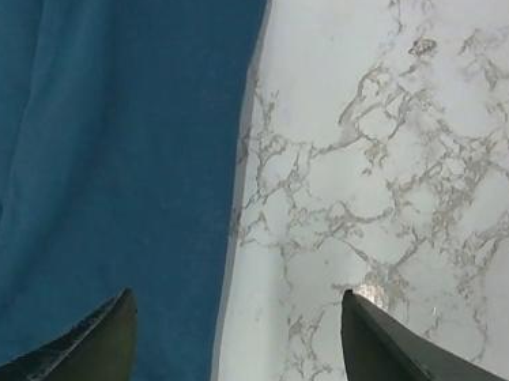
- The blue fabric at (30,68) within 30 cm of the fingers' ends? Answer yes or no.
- Yes.
